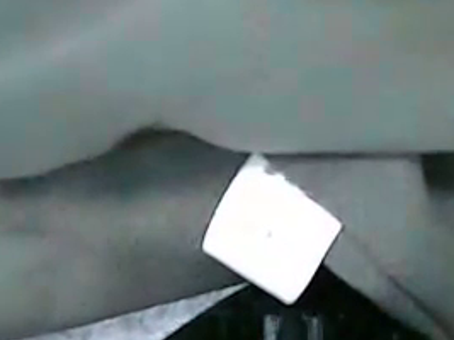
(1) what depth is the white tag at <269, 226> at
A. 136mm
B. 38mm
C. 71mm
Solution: A. 136mm
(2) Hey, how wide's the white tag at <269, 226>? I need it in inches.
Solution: 0.8in
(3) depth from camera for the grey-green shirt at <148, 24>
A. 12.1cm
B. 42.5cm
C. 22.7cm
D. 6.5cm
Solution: A. 12.1cm
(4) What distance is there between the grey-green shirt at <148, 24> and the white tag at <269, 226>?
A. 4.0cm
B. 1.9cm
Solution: A. 4.0cm
